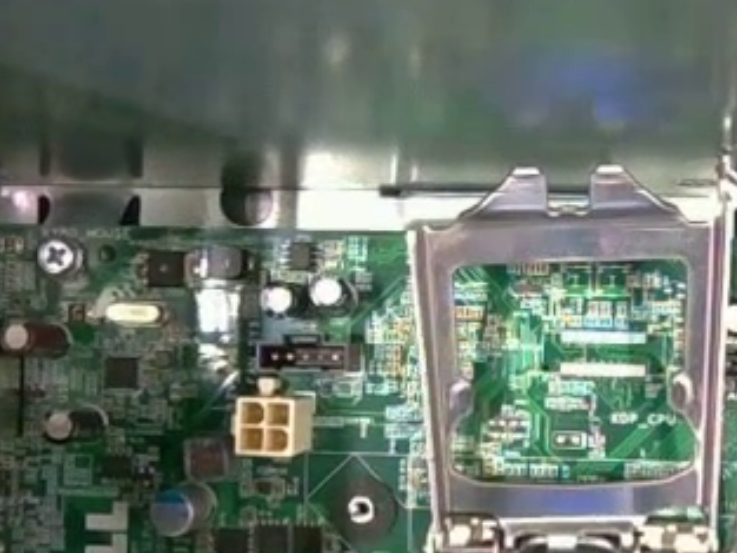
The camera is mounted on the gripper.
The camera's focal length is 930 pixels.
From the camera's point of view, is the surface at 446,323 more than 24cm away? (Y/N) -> N.
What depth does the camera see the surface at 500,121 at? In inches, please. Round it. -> 5in.
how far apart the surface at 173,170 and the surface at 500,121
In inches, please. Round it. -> 3in.
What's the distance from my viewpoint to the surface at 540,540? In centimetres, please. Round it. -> 16cm.
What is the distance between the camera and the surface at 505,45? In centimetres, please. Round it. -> 9cm.
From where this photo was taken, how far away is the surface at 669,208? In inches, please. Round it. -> 5in.
